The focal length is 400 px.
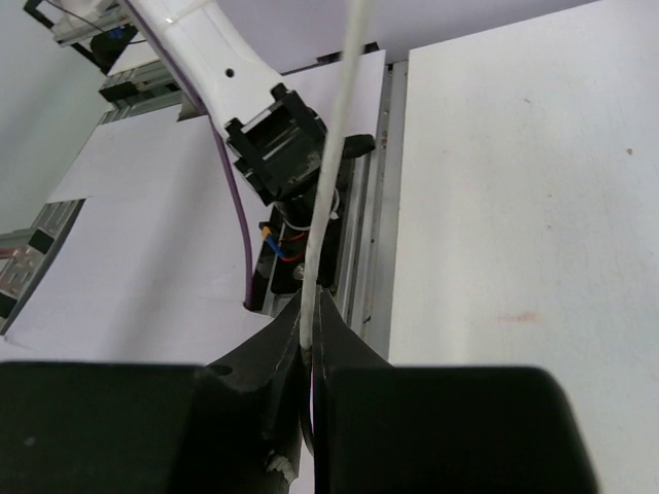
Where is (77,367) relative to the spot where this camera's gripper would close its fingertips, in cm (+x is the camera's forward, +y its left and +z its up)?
(-11.7, 1.4, 0.7)

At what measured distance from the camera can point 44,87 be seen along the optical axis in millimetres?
2033

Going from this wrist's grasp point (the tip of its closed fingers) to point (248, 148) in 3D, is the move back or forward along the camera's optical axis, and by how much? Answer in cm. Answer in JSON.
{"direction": "forward", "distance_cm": 17.7}

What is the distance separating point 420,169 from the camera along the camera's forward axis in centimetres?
43.6

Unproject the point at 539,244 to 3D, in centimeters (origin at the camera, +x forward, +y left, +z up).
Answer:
(34.0, -17.8, 0.7)

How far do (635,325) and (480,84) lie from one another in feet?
1.04

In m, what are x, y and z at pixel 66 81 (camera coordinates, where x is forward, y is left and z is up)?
(2.134, 1.411, 0.918)

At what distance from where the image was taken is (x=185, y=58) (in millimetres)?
304

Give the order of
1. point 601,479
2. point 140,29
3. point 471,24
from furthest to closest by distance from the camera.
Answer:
point 471,24
point 140,29
point 601,479

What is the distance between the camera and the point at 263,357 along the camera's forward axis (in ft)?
0.27

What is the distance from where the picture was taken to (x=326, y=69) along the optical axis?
61.6 cm

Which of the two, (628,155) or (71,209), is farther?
(71,209)

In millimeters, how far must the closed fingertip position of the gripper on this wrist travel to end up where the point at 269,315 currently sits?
264

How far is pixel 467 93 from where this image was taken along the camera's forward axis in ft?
1.56

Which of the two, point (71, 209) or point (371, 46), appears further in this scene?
point (71, 209)

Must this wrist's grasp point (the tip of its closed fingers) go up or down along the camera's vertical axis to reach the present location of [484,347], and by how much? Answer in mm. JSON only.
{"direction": "down", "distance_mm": 56}

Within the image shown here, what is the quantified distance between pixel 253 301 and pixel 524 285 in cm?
25.4

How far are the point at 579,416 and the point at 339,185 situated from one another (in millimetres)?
312

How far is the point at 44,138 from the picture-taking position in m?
2.04

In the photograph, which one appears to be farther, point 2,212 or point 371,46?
point 2,212

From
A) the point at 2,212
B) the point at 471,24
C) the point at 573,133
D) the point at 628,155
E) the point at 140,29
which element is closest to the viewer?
the point at 628,155

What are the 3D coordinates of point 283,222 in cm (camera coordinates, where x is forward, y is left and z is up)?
(44.8, 5.1, 3.4)

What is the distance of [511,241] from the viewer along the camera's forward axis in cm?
35.1

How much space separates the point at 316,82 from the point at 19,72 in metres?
2.08

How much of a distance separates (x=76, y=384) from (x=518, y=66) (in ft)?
1.80

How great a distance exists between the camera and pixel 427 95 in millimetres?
499

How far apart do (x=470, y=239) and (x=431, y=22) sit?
365 millimetres
